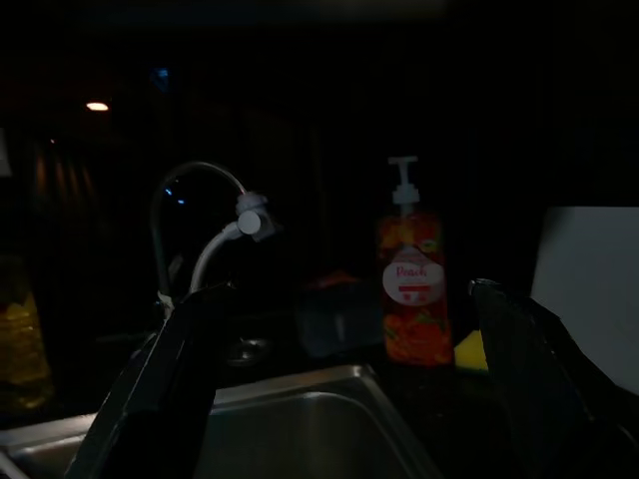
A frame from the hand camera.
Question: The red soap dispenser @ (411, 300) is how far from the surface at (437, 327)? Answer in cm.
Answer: roughly 5 cm

